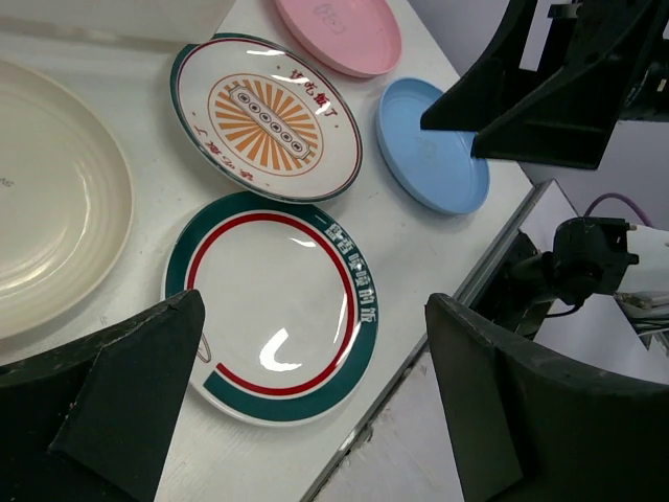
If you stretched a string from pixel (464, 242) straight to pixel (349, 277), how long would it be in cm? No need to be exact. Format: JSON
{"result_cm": 22}
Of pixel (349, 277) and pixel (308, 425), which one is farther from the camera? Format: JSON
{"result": "pixel (349, 277)"}
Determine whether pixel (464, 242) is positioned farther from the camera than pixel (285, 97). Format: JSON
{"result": true}
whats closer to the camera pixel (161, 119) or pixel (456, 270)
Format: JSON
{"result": "pixel (161, 119)"}
